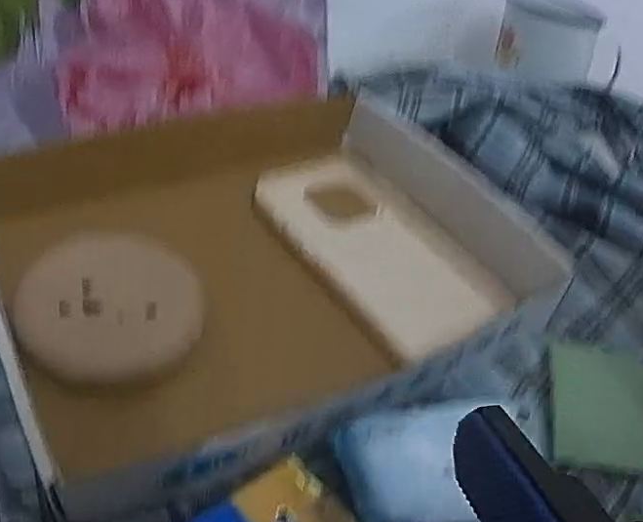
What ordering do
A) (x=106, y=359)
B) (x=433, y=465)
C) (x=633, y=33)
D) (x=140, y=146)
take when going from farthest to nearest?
(x=633, y=33) → (x=140, y=146) → (x=106, y=359) → (x=433, y=465)

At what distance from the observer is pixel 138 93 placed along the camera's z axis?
35.9cm

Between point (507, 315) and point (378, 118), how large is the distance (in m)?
0.165

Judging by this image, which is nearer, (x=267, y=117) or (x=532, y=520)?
(x=532, y=520)

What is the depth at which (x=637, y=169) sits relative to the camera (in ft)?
1.489

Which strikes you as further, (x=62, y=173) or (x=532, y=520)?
(x=62, y=173)

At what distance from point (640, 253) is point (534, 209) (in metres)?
0.077

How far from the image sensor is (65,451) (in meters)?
0.194

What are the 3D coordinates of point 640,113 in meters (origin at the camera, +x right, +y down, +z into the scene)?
(0.302, -0.129, 0.489)

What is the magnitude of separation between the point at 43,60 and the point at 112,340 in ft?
0.676

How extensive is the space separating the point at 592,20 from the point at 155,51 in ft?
1.339

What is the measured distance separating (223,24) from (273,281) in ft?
0.615

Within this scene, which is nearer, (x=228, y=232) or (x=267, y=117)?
(x=228, y=232)

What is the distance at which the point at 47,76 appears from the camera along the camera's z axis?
329 mm

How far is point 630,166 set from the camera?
45.8cm

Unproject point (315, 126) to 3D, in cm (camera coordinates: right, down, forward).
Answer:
(-0.2, -8.3, 36.6)

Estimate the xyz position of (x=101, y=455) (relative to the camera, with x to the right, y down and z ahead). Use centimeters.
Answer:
(-7.6, 7.1, 19.7)

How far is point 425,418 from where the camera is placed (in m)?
0.192

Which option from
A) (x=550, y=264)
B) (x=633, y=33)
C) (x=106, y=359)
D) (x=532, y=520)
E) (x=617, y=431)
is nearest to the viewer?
(x=532, y=520)

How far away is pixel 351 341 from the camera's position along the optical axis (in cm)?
26.4

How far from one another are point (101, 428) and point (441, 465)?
12.1 cm

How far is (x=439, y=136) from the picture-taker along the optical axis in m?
0.399

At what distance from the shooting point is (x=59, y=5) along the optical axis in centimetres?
31.6
